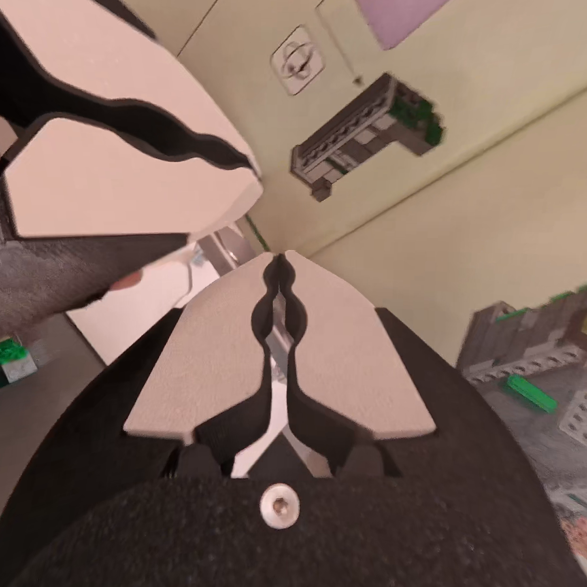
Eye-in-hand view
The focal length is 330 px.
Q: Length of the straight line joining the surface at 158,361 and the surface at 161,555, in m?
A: 0.041
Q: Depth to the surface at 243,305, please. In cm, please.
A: 9.6
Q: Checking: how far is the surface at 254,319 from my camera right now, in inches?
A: 3.7
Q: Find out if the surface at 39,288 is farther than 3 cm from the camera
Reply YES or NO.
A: YES
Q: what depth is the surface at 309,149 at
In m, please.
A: 0.113
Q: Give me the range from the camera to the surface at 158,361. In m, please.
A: 0.078
